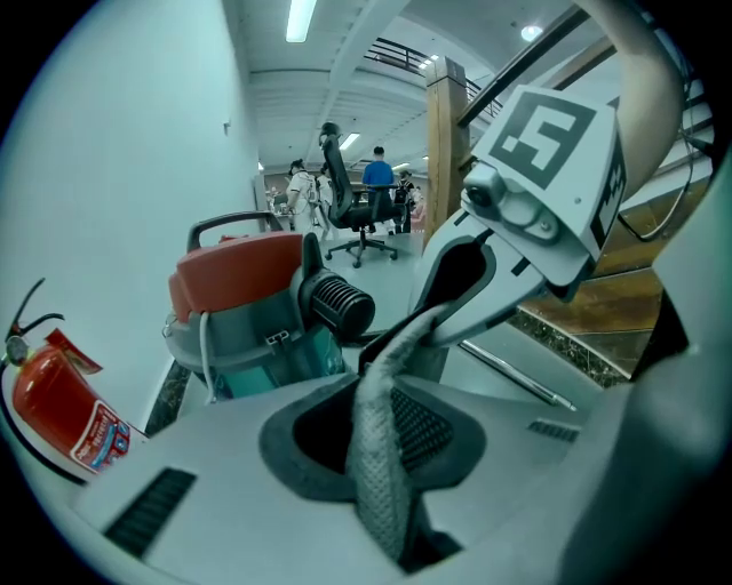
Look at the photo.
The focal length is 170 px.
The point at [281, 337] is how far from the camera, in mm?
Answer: about 176 millimeters
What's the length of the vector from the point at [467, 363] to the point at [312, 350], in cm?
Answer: about 53 centimeters
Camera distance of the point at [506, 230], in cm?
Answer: about 9 centimeters
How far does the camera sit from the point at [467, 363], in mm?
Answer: about 512 millimeters
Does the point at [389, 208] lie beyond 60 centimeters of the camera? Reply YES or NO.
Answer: YES
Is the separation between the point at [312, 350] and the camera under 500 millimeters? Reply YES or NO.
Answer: YES
